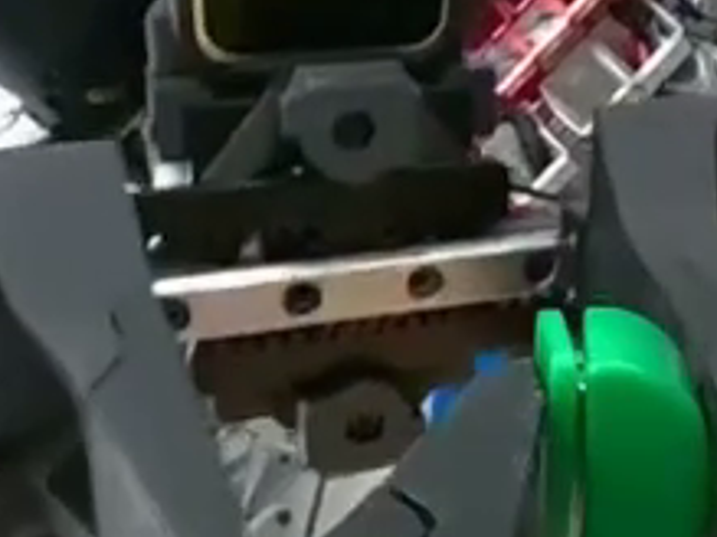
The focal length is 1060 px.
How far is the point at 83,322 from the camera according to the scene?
13.2 centimetres

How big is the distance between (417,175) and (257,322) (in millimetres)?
35

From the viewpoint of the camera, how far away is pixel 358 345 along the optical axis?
180 mm

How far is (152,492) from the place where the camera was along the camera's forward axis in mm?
110

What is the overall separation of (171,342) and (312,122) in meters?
0.057

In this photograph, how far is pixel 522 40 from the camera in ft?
6.928

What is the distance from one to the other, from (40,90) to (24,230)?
0.098 m

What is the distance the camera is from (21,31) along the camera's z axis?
222 mm

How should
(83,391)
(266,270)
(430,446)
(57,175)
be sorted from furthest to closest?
(266,270) > (57,175) > (83,391) > (430,446)

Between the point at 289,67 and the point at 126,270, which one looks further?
the point at 289,67

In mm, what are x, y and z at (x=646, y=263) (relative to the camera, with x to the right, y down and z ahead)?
(39, -1, 141)

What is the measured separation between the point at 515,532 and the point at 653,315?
77mm

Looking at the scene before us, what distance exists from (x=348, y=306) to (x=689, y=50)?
2.019 m

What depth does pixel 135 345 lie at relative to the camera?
0.128m

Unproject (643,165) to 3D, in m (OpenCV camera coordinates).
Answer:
(0.043, -0.016, 0.156)

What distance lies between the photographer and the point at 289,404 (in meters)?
0.182

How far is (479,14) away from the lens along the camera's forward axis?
18.5cm

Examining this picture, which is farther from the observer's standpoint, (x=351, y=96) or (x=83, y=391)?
(x=351, y=96)

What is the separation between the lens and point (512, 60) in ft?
6.926

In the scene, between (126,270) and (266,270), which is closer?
(126,270)

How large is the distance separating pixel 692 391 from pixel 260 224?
3.58 inches

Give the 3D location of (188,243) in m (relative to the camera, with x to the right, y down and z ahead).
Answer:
(-0.026, -0.004, 0.171)

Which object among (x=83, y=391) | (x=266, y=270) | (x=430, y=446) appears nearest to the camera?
(x=430, y=446)
